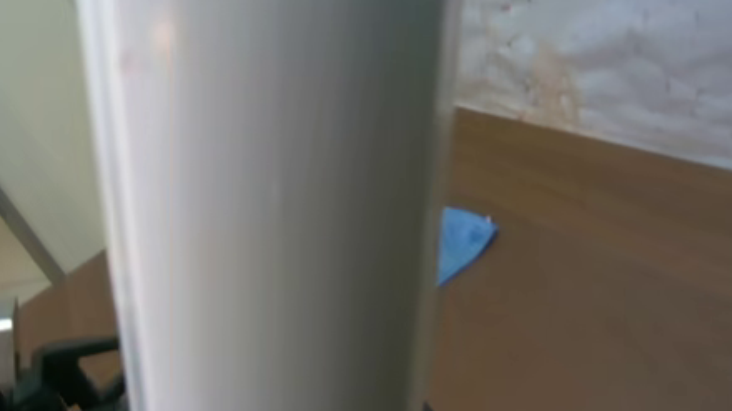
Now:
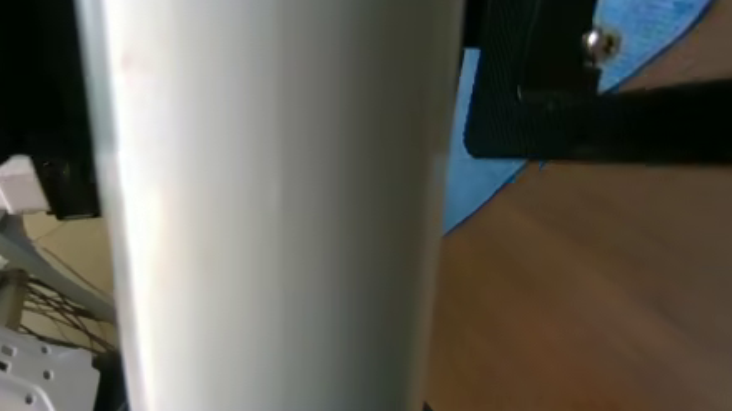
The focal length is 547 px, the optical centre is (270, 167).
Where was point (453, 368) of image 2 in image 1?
out of view
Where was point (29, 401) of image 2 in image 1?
out of view
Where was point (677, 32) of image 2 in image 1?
[462, 251]
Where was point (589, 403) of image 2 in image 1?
out of view
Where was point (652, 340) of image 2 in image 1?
out of view
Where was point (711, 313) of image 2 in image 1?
out of view
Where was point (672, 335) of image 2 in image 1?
out of view
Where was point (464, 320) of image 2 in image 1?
out of view
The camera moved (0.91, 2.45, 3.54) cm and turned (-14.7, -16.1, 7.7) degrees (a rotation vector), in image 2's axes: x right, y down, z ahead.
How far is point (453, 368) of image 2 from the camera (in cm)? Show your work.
In image 1: out of view, so can't triangulate
Depth ≈ 39.7 cm
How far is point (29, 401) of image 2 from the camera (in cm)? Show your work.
In image 1: out of view, so can't triangulate
Depth ≈ 33.2 cm
